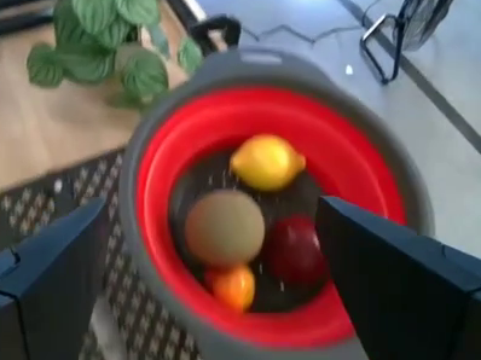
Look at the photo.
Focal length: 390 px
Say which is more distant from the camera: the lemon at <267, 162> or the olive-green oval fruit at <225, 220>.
The lemon

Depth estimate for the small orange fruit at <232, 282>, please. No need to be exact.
25 cm

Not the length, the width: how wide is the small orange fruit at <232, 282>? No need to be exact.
3 cm

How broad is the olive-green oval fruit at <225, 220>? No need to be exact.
5 cm

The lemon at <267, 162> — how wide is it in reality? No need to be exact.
5 cm

